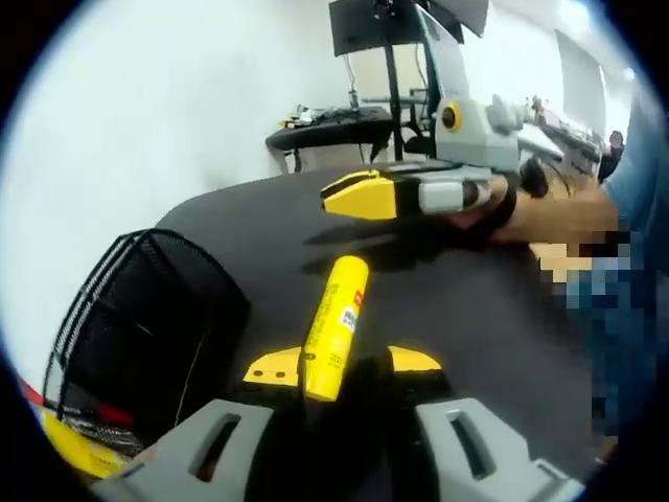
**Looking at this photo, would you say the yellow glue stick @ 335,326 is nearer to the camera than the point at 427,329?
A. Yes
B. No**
A

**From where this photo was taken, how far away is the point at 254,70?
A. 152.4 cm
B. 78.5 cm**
B

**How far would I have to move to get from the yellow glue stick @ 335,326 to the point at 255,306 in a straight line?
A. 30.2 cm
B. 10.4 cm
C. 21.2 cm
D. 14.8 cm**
B

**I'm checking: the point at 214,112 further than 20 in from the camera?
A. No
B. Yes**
B

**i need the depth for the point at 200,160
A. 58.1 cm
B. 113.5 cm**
A

